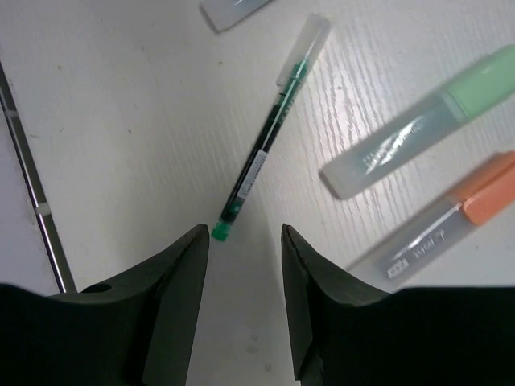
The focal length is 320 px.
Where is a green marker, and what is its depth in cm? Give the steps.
Position in the image: (311, 39)
Edges: (213, 236), (322, 17)
Apparent span = sqrt((322 - 213)^2 + (236 - 17)^2) = 245 px
Actual span ≈ 14.2 cm
Distance from the camera = focal length * actual span / apparent span = 320 * 14.2 / 245 = 18.5 cm
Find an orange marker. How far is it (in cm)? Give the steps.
Position in the image: (487, 190)
Edges: (429, 208), (456, 243)
Apparent span = sqrt((456 - 429)^2 + (243 - 208)^2) = 44 px
Actual span ≈ 2.3 cm
Distance from the camera = focal length * actual span / apparent span = 320 * 2.3 / 44 = 16.7 cm
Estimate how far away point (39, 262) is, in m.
0.200
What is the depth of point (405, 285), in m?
0.186
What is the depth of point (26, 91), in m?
0.198
